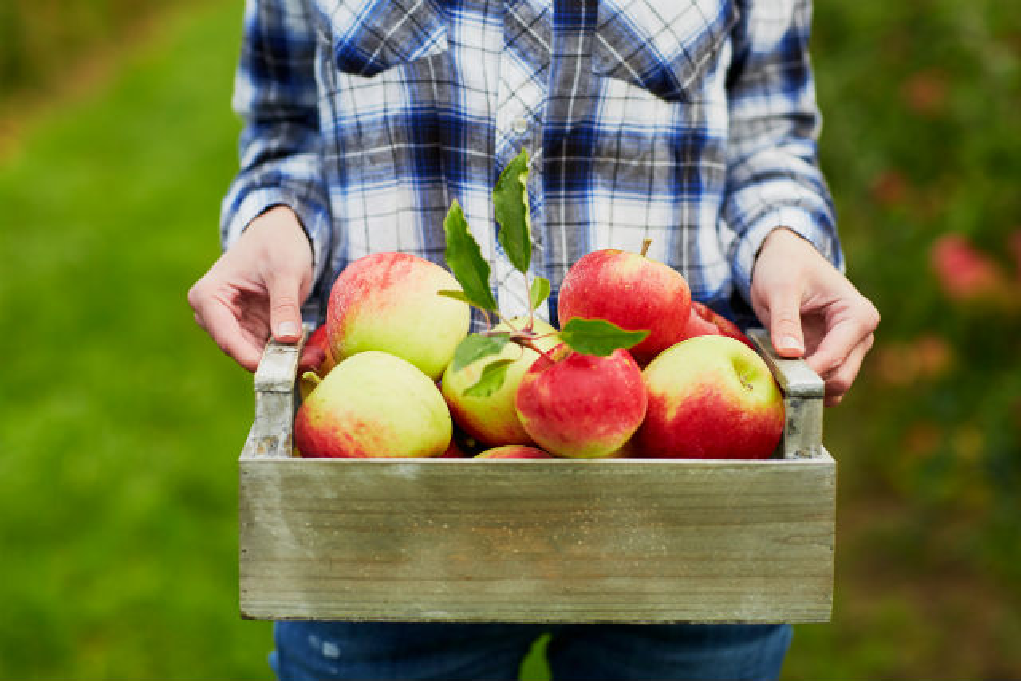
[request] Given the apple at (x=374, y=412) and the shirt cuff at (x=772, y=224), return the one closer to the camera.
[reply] That would be the apple.
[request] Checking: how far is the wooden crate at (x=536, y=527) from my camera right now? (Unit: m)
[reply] It's about 0.878 m away.
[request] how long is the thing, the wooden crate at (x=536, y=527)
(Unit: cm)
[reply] About 31.2 cm, I think.
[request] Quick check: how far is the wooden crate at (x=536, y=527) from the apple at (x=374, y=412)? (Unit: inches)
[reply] Around 4.3 in.
